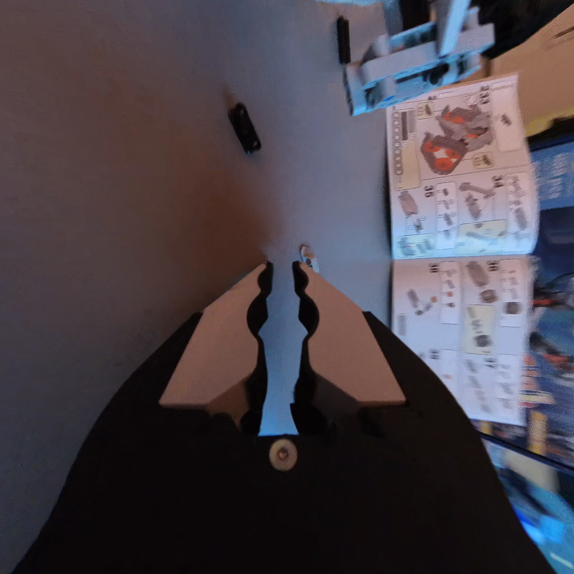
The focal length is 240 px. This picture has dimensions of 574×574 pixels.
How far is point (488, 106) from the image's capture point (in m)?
0.25

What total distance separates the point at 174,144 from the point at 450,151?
27.3cm

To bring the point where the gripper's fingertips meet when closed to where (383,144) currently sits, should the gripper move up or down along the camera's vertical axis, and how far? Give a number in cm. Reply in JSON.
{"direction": "up", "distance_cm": 14.4}

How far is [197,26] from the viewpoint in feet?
0.38

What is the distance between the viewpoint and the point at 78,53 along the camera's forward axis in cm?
8.7

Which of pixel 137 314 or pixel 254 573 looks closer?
pixel 254 573

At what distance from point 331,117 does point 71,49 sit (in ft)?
0.55

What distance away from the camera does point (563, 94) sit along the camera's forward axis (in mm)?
4389

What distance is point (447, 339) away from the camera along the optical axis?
26.9 cm

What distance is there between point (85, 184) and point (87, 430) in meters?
0.10

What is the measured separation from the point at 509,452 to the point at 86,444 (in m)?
2.36

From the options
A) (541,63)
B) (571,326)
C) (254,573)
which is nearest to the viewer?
(254,573)

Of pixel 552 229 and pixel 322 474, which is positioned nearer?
pixel 322 474

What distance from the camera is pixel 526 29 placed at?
1741 mm

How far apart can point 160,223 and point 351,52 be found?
0.769ft

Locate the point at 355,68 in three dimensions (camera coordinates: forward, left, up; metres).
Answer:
(0.123, -0.035, 0.111)

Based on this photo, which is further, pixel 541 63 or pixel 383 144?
pixel 541 63

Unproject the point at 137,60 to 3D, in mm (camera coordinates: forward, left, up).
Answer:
(100, 62, 94)

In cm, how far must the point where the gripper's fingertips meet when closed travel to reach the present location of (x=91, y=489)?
12.4

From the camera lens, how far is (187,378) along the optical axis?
70 millimetres

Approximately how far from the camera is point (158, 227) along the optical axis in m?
0.11

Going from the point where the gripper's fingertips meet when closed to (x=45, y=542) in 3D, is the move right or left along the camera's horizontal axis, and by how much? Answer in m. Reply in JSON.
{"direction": "left", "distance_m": 0.041}

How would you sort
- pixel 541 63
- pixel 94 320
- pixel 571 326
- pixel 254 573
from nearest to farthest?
1. pixel 254 573
2. pixel 94 320
3. pixel 571 326
4. pixel 541 63

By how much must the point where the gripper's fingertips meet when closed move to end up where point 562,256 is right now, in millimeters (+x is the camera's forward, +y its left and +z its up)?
(74, -261, 16)

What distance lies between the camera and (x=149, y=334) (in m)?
0.11

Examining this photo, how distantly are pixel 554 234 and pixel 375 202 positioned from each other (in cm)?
16.8

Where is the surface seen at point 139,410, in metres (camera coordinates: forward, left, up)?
(0.062, 0.038, -0.032)
